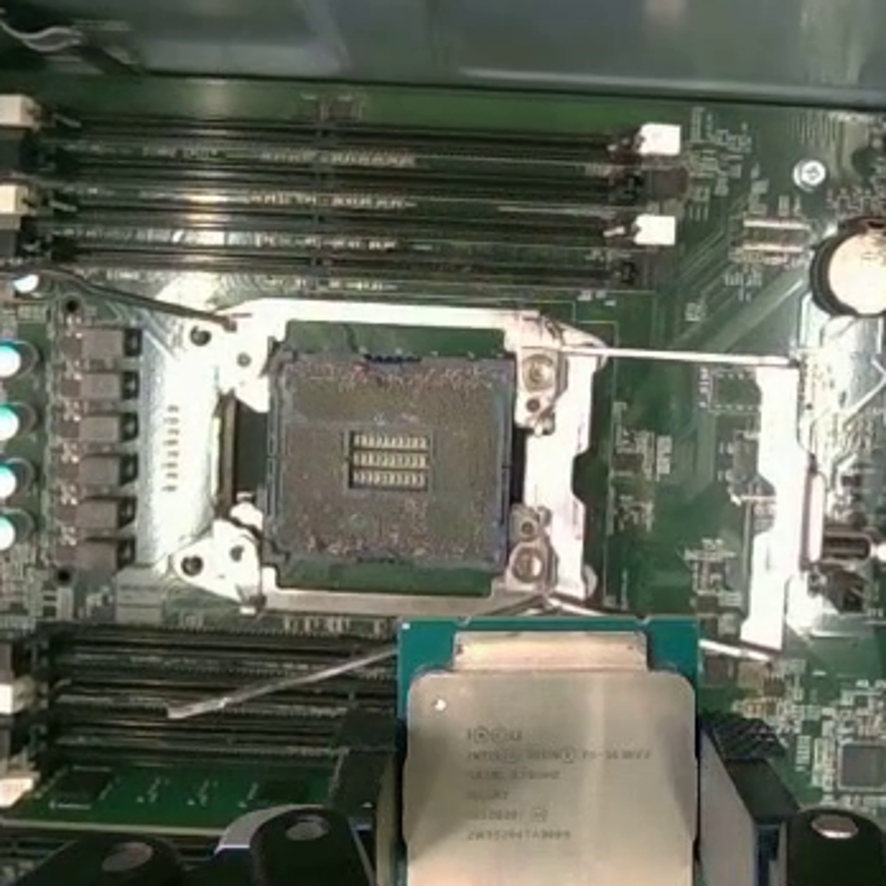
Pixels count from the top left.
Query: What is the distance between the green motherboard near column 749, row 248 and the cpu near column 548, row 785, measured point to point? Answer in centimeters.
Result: About 15cm
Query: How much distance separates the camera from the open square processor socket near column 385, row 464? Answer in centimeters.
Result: About 25cm
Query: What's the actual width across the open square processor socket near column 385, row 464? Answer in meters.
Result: About 0.08m
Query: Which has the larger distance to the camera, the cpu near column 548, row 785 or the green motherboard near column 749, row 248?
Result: The green motherboard
